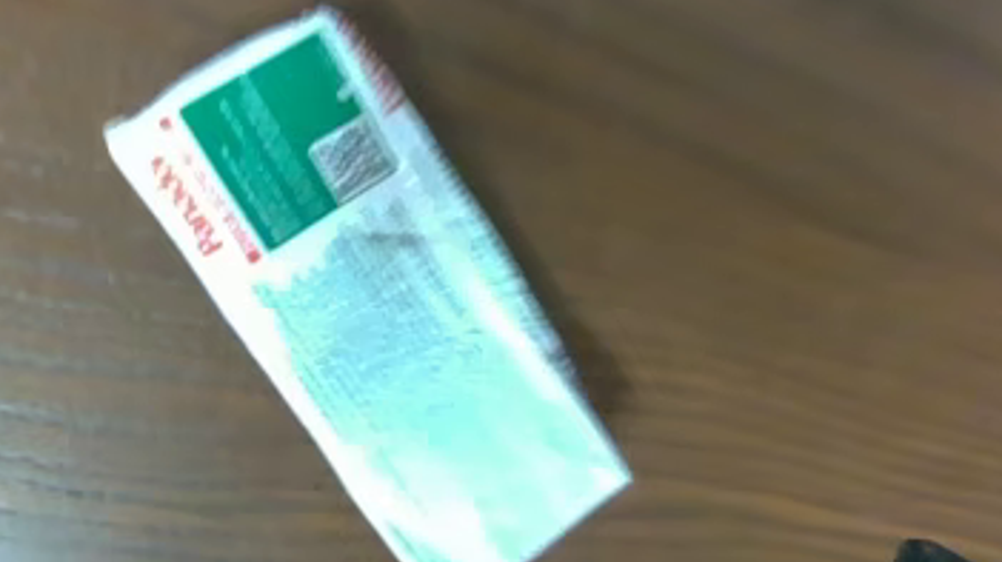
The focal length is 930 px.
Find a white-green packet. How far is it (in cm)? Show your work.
Position in the image: (278, 158)
Endpoints: (211, 60), (550, 540)
Size in the image = sqrt((550 - 211)^2 + (540 - 60)^2) = 588 px
Real size ≈ 12.2 cm
Distance = focal length * real size / size in the image = 930 * 12.2 / 588 = 19.3 cm
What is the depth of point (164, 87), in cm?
20.8
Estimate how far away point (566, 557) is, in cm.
22.4
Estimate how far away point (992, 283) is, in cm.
24.0
